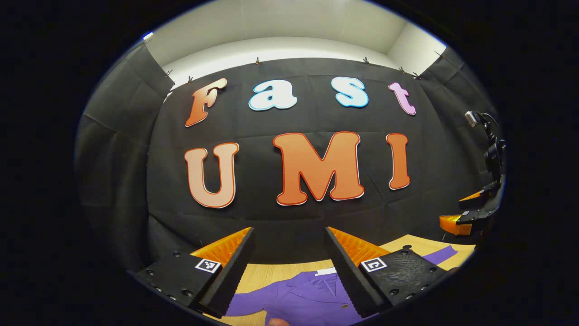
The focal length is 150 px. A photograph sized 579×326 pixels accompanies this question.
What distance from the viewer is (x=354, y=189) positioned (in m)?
0.58

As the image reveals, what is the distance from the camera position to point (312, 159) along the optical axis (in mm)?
587

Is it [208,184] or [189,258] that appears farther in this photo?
[208,184]

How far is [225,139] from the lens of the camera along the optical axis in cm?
63.2

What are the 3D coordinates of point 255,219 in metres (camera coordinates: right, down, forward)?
(-0.145, 0.265, 0.583)

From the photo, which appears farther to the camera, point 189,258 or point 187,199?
point 187,199

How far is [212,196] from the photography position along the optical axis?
0.60 metres

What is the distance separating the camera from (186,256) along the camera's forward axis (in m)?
0.06

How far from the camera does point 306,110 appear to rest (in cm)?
62.9

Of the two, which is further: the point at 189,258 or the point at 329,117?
the point at 329,117

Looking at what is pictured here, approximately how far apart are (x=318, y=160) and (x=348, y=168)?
0.455ft

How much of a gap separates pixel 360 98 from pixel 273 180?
2.165ft

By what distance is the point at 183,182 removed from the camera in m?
0.61

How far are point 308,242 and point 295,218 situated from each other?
0.547 feet

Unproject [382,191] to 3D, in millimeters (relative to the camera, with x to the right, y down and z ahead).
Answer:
(466, 144, 605)

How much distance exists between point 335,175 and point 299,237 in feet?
1.17

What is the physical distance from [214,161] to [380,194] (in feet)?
2.71

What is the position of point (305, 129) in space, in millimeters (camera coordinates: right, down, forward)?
(72, -182, 612)

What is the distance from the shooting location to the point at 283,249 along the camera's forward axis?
0.58 m

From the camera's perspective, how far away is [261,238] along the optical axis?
581 mm

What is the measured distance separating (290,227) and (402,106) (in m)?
1.04
